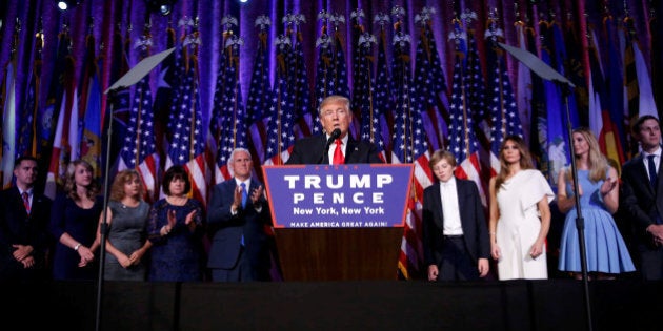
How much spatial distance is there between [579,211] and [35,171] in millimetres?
4058

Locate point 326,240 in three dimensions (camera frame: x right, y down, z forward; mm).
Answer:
(-18, 287, 2104)

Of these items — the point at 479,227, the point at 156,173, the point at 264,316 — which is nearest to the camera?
the point at 264,316

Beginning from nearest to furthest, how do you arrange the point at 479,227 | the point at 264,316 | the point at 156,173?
the point at 264,316 < the point at 479,227 < the point at 156,173

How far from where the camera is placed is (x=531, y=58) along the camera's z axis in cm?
260

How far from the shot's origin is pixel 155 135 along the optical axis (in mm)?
5398

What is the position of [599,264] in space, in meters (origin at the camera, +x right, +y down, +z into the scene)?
(1.87, 0.69, 3.82)

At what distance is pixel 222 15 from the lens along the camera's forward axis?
19.2 ft

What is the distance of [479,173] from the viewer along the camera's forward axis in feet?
16.9

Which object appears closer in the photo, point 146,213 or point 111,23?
point 146,213

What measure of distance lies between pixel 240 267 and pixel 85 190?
4.65 ft

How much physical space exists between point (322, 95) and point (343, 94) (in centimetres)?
21

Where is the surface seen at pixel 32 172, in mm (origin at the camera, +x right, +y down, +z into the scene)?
(-2408, 59, 4402)

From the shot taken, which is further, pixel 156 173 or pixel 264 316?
pixel 156 173

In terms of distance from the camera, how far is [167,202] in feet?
13.7

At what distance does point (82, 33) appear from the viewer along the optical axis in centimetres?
584

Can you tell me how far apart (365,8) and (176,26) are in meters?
2.03

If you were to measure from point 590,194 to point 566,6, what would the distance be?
104 inches

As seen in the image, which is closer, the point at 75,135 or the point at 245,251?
the point at 245,251

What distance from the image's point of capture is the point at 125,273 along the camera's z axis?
13.1ft

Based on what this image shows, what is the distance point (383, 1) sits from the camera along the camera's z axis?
5.82 meters

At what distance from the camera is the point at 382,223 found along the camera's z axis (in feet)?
6.83

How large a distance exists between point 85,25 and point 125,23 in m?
0.44
